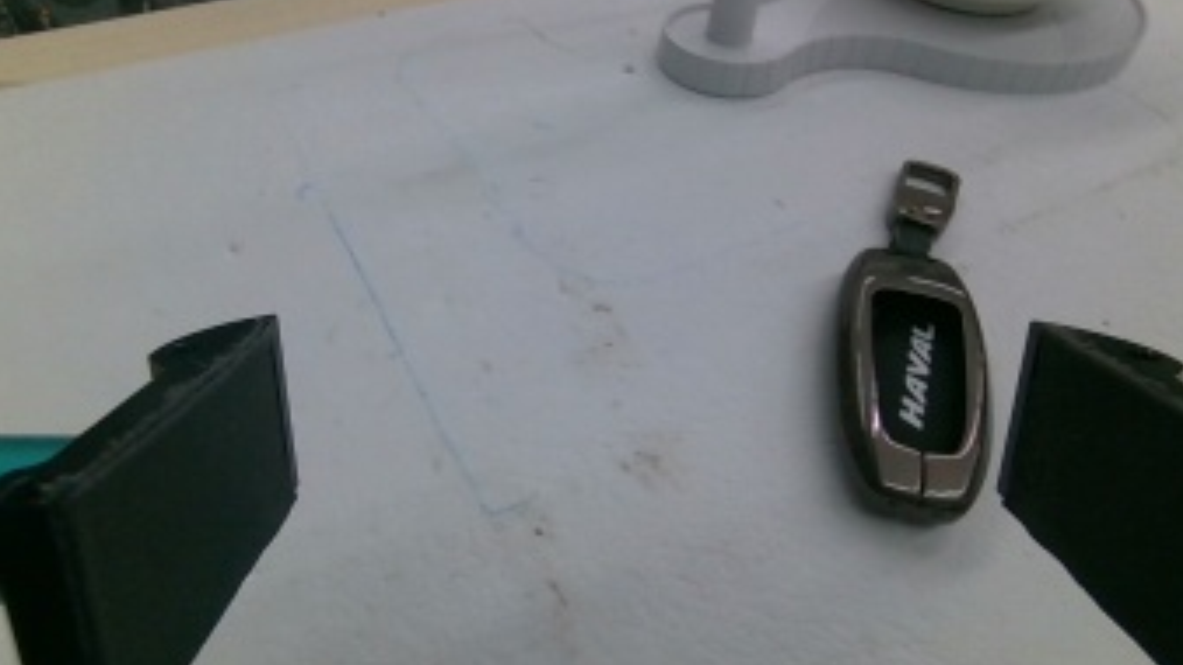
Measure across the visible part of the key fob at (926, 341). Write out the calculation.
True size ≈ 3.9 cm
Edges: (841, 341), (981, 341)
Size in pixels = 981 − 841 = 140 px
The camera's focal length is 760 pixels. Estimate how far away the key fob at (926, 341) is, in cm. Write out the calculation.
Depth = focal length × true size ÷ size in pixels = 760 × 3.9 ÷ 140 = 21.2 cm
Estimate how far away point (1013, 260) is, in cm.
25.9
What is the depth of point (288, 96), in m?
0.310
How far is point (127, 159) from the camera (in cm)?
27.8
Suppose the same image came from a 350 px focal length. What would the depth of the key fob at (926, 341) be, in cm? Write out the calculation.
Depth = focal length × true size ÷ size in pixels = 350 × 3.9 ÷ 140 = 9.8 cm
